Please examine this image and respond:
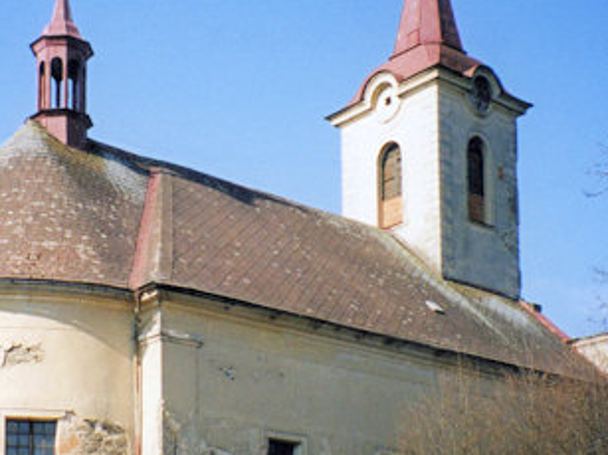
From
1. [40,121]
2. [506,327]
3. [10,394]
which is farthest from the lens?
[506,327]

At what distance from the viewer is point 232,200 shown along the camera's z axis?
88.5 ft

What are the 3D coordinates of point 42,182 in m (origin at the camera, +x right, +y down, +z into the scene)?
(-5.11, -0.88, 23.16)

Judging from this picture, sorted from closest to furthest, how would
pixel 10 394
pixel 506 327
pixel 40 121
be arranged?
pixel 10 394 < pixel 40 121 < pixel 506 327

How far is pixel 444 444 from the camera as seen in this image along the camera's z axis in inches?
902

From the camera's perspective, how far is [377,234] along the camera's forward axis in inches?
1249

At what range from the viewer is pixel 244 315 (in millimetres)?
22187

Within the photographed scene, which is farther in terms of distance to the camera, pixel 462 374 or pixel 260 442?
pixel 462 374

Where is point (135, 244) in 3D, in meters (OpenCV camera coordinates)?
(-3.25, 0.32, 22.95)

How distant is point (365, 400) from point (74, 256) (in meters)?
6.79

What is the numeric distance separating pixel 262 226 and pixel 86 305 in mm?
6457

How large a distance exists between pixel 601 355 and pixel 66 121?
49.8ft

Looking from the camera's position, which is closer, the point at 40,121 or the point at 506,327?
the point at 40,121

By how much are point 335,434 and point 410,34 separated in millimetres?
15098

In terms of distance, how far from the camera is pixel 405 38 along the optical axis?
35.0 metres

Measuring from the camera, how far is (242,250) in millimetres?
24559

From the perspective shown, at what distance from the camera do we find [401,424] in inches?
971

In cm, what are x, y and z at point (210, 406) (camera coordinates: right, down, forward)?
(-167, 322, 2126)

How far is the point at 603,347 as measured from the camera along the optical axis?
31410mm

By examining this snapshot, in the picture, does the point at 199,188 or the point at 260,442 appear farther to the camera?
the point at 199,188

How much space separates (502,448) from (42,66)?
12.6 metres

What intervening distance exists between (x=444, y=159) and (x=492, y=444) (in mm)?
10909

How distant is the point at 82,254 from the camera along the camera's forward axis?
21.6 meters
